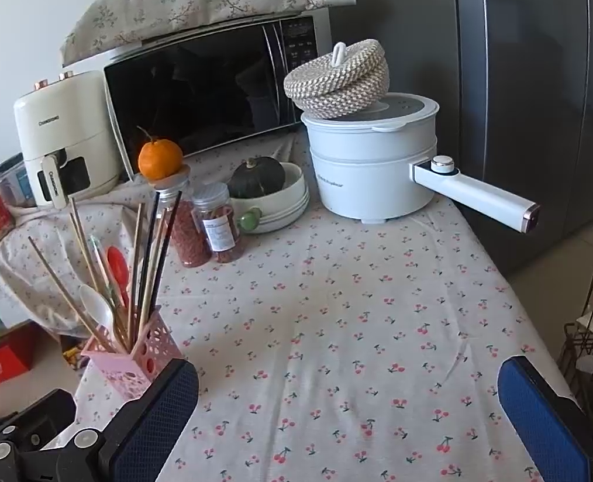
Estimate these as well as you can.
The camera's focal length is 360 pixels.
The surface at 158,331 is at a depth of 0.363 m.
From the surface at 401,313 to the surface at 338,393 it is 0.135 m.
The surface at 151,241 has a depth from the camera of 0.319 m.
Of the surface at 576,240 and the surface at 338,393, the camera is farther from the surface at 576,240.
